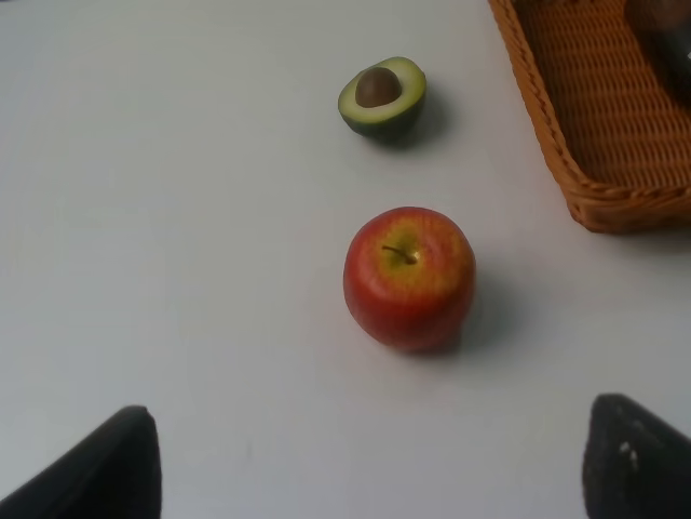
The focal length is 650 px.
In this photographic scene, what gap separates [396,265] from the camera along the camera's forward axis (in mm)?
361

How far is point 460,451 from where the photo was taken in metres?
0.372

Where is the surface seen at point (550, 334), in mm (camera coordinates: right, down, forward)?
(124, 45, 411)

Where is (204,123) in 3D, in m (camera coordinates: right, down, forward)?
(-0.114, -0.108, 0.511)

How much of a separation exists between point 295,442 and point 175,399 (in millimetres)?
76

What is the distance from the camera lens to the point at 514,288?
1.407ft

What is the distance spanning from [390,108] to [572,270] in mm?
169

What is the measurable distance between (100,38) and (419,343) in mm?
397

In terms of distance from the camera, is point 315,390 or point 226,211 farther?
point 226,211

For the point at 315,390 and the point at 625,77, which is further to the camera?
the point at 625,77

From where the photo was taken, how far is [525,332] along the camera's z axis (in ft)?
1.351

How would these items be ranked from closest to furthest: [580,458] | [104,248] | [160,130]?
1. [580,458]
2. [104,248]
3. [160,130]

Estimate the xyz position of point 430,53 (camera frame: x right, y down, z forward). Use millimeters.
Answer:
(66, -176, 554)

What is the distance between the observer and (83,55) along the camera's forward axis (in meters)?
0.553

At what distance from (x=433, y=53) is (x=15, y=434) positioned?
417 millimetres

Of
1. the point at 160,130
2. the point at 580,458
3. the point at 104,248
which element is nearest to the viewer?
the point at 580,458

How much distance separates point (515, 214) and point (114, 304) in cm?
27.7

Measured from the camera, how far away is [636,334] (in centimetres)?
41.1

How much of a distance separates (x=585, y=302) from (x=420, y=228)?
13.1cm

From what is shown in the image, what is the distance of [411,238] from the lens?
1.207 feet

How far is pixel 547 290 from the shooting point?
0.428 m

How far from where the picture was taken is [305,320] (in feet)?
1.368
